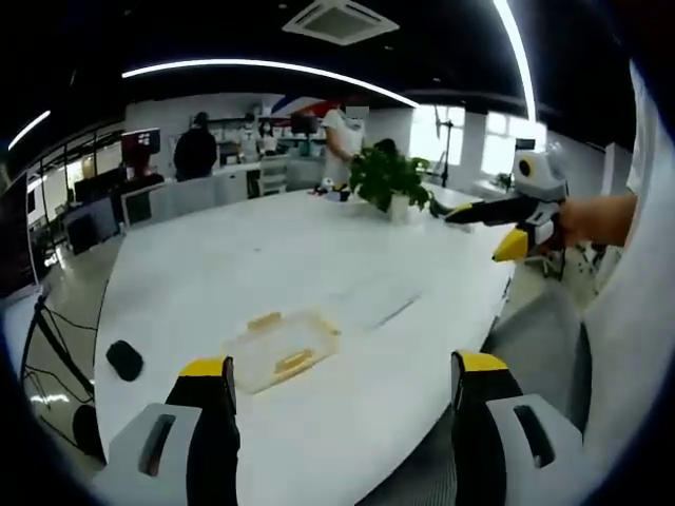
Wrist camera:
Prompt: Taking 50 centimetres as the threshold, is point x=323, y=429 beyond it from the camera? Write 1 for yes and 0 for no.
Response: 0

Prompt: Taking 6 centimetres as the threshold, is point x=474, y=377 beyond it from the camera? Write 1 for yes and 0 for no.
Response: 1

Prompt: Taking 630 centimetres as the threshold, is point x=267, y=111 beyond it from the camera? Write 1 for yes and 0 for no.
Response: 0

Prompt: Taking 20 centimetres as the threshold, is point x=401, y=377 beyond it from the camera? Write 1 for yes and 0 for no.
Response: 1

